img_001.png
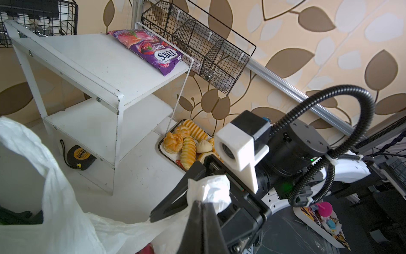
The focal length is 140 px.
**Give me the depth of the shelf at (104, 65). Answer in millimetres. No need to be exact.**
282

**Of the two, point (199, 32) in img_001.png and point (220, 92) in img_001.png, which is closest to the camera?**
point (199, 32) in img_001.png

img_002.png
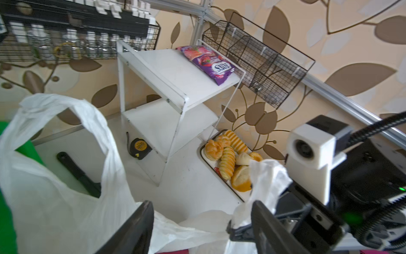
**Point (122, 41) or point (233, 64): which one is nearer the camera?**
point (122, 41)

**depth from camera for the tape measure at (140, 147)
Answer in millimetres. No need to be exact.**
524

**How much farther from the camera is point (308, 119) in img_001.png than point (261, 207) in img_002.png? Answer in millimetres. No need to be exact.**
500

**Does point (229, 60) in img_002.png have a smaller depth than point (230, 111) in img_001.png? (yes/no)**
yes

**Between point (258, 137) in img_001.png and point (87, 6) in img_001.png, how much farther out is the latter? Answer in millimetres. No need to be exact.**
332

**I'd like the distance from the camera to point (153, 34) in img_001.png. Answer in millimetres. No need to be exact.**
433

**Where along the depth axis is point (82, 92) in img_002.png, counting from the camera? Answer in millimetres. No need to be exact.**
490

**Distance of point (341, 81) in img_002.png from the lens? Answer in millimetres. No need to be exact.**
470

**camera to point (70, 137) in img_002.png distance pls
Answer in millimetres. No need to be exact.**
496

